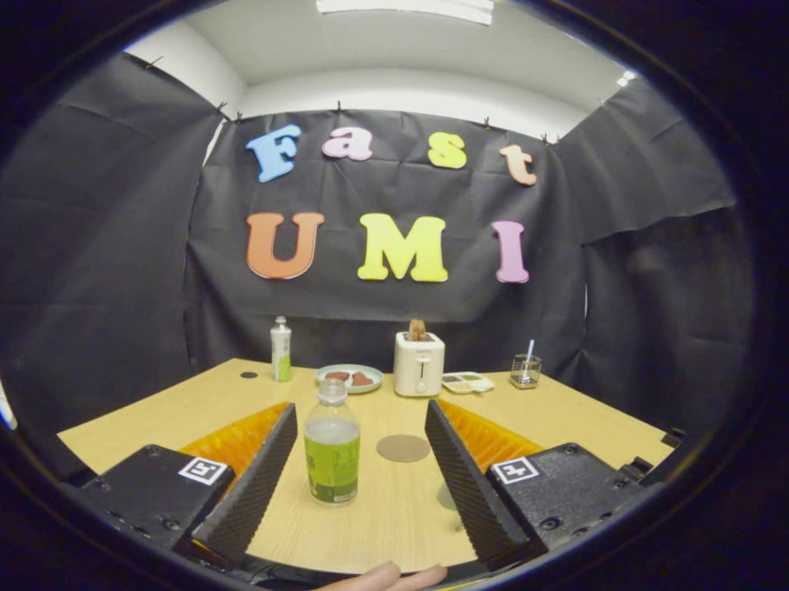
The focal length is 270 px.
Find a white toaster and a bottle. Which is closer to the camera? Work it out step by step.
White toaster: at (419, 364), depth ~ 63.2 cm
Bottle: at (331, 447), depth ~ 19.4 cm
Comparison: 19.4 < 63.2
Answer: bottle
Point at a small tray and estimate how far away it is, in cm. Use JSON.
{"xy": [467, 382], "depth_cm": 69.9}
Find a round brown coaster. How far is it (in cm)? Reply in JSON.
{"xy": [403, 448], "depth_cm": 38.0}
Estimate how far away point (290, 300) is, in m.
0.919
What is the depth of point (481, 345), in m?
0.949
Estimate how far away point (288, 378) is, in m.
0.698
